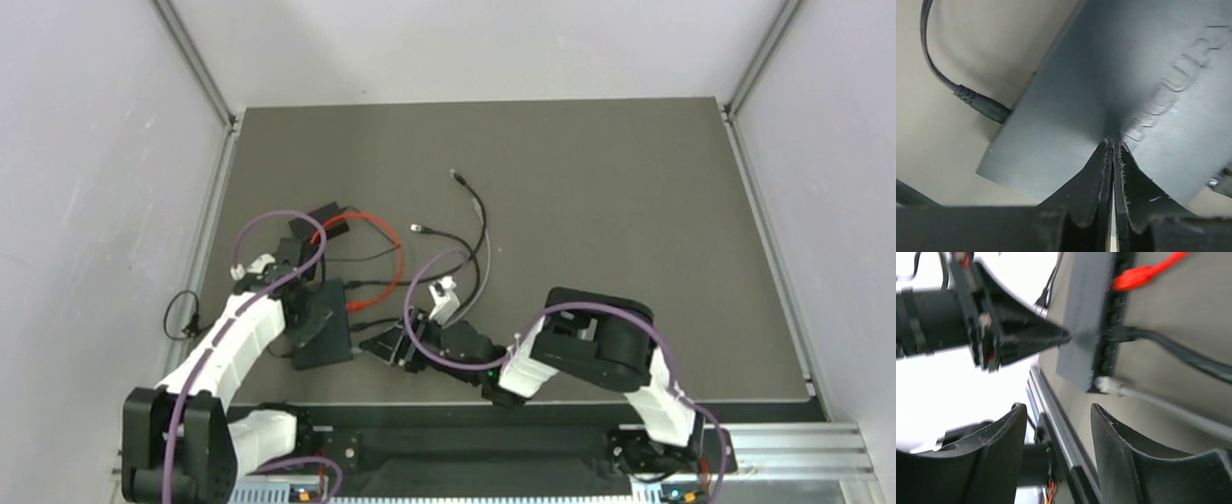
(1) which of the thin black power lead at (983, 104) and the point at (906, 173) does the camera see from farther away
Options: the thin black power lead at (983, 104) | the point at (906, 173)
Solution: the point at (906, 173)
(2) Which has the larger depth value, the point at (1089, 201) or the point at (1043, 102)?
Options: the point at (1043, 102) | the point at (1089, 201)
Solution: the point at (1043, 102)
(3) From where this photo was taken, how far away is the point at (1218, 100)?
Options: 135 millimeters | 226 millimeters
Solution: 135 millimeters
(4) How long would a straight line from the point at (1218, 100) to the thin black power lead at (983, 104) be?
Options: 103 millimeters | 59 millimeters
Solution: 103 millimeters
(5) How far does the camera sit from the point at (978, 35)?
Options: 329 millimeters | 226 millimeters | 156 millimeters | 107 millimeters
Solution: 156 millimeters
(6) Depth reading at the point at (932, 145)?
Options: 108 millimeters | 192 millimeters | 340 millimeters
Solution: 192 millimeters
